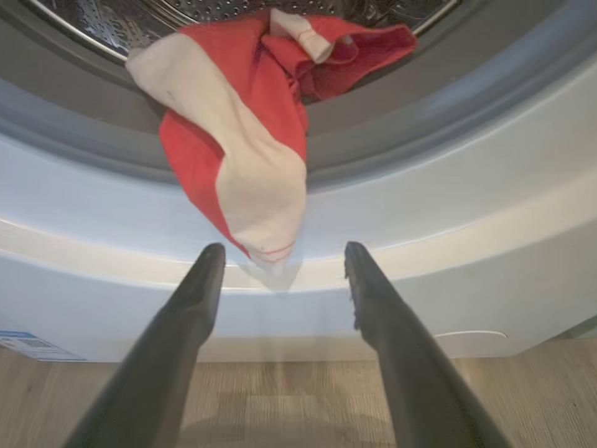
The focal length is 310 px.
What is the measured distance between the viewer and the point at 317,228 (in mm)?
192

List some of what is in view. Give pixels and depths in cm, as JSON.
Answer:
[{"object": "washer", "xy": [457, 218], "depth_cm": 17.9}]

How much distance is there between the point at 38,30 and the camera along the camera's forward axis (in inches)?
6.30

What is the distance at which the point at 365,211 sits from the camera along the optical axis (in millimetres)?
180

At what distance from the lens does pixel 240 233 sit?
13.7cm

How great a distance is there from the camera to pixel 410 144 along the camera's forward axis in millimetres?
142

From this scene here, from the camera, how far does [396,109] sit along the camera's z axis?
0.450 feet

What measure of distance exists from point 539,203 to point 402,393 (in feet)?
0.505

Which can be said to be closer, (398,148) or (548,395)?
(398,148)

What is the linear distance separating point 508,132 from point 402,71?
0.057 m

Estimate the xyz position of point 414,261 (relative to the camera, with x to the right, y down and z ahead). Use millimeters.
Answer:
(75, 24, 201)

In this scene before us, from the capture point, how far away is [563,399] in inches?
15.58

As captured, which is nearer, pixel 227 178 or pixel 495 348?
pixel 227 178

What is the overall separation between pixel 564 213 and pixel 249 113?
169 millimetres

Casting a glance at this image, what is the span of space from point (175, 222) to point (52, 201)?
0.068m

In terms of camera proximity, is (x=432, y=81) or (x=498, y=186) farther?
(x=498, y=186)

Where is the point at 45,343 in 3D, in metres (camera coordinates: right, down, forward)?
(-0.289, 0.137, 0.339)

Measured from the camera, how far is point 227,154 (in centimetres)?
12.1
